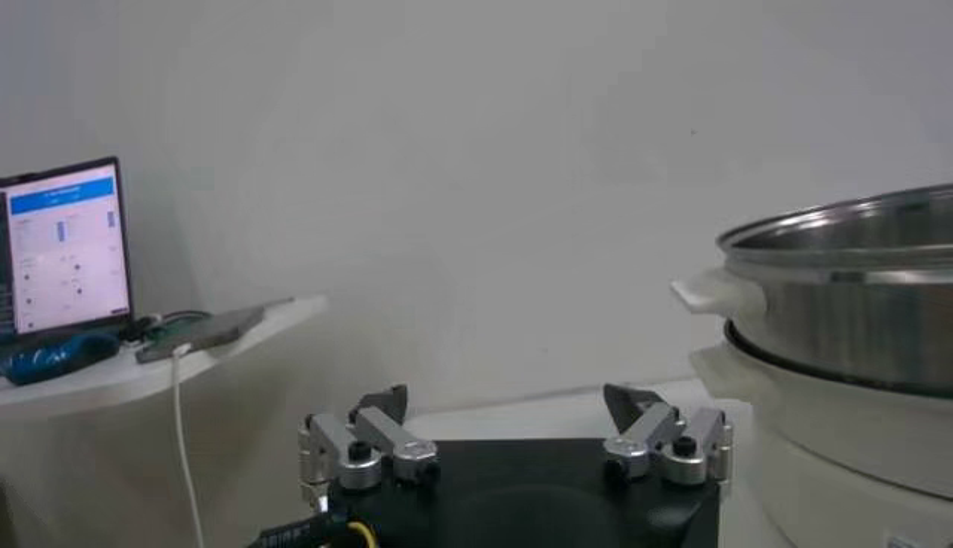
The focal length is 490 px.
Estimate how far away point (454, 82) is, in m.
0.668
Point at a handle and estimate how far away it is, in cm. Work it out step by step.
Pixel: (719, 294)
Edges: (673, 293), (763, 293)
Size in pixels = 763 − 673 = 90 px
Real size ≈ 5.9 cm
Distance from the camera = focal length × real size ÷ size in pixels = 490 × 5.9 ÷ 90 = 32.1 cm
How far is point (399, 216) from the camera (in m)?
0.709
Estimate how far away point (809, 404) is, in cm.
28.3
